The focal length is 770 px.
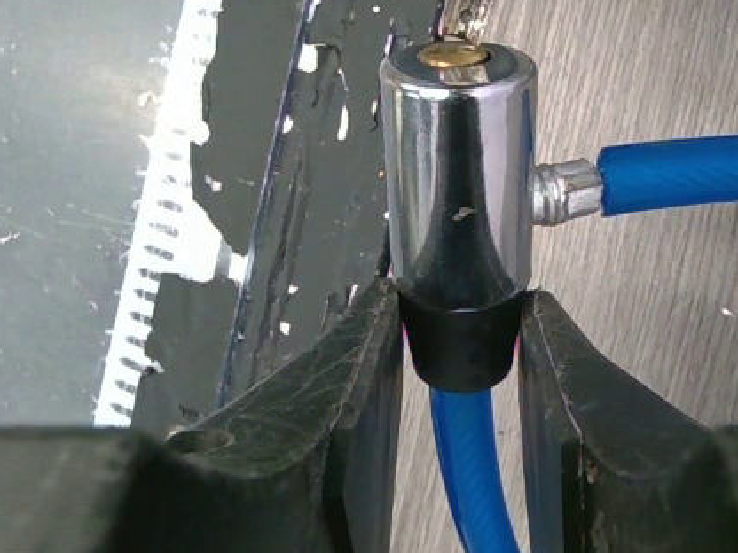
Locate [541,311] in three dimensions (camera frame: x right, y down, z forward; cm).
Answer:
(2.9, 0.6, 12.6)

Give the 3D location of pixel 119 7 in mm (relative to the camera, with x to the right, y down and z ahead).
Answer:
(-116, -127, 373)

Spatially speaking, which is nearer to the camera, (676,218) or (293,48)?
(676,218)

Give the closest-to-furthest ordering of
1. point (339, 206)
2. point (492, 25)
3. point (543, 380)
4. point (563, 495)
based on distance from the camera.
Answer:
point (563, 495) < point (543, 380) < point (492, 25) < point (339, 206)

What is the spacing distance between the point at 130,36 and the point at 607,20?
0.736 ft

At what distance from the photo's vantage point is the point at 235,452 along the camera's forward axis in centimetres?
7.5

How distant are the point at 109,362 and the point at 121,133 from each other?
0.350 ft

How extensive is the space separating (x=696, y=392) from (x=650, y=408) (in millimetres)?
188

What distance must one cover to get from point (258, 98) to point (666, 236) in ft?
0.595

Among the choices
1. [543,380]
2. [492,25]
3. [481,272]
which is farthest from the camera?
[492,25]

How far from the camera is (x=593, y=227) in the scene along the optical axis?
0.268 m

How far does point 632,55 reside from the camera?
260 millimetres

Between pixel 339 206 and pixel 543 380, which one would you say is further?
pixel 339 206

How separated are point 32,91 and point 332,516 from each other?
0.382 m

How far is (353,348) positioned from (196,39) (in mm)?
277

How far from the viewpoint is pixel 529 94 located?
115mm

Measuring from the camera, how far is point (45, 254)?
0.399m

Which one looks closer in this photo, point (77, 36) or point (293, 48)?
point (293, 48)

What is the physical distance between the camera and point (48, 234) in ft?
1.302

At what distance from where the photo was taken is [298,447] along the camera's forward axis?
0.077 m

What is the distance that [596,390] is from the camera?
9.1cm

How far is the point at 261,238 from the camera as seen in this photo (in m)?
0.337

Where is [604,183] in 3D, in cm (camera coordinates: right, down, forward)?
(4.2, -1.7, 13.3)
